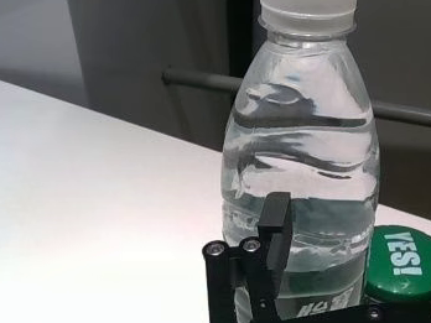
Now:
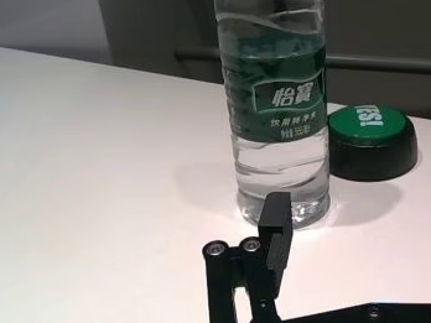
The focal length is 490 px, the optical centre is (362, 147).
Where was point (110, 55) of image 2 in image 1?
[85, 90]
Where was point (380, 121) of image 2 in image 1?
[418, 265]
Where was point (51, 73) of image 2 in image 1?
[10, 113]
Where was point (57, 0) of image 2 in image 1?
[24, 22]
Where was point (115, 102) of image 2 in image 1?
[84, 171]
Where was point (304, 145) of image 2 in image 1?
out of view
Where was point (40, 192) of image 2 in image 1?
out of view
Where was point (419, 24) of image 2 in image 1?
out of view
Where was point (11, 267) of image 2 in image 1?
out of view
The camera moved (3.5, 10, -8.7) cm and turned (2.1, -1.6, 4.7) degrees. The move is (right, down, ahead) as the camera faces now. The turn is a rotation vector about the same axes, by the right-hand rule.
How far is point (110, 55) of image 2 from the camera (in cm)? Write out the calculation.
Same point in image 1: (85, 90)
Lens distortion: small
With the camera's turn undone = (85, 90) rotated by (-2.1, 1.6, -4.7) degrees = (101, 131)
Disparity in y = 131 − 55 = 76 px
Pixels from centre = 131 − 147 = -16 px
Depth = (focal length × move down − pixels from centre × move ahead) / disparity = (490 × 10 − (-16) × (-8.7)) / 76 = (4900 − 139.2) / 76 = 4760.8 / 76 = 62.6 cm
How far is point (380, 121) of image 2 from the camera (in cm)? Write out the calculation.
Same point in image 1: (418, 265)
Lens distortion: small
With the camera's turn undone = (418, 265) rotated by (-2.1, 1.6, -4.7) degrees = (443, 279)
Disparity in y = 279 − 121 = 158 px
Pixels from centre = 279 − 147 = 132 px
Depth = (focal length × move down − pixels from centre × move ahead) / disparity = (490 × 10 − 132 × (-8.7)) / 158 = (4900 − (-1148.4)) / 158 = 6048.4 / 158 = 38.3 cm
